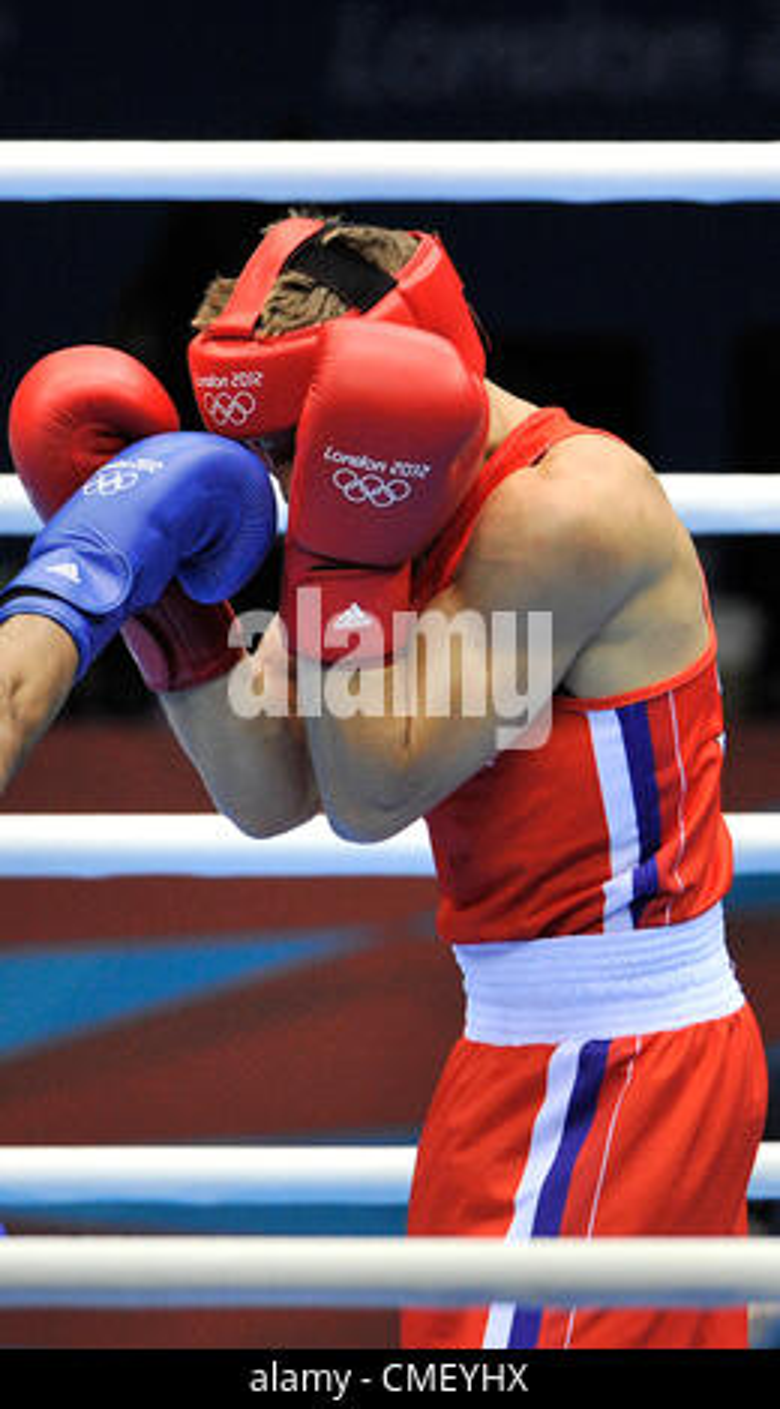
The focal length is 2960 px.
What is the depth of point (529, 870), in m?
2.448
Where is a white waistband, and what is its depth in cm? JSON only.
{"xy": [598, 984], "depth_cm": 244.7}
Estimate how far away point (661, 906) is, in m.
2.455
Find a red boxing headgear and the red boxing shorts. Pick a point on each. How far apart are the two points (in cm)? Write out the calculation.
Red boxing headgear: at (289, 358), depth ≈ 234.7 cm
Red boxing shorts: at (592, 1122), depth ≈ 243.5 cm
Gap across the image ≈ 66.6 cm
Depth gap = 243.5 - 234.7 = 8.8 cm
Straight-line distance = √(gap across the image² + depth gap²) = √(66.6² + 8.8²) = 67.2 cm
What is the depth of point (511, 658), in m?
2.377
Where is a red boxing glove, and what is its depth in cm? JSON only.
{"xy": [76, 448], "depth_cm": 245.3}
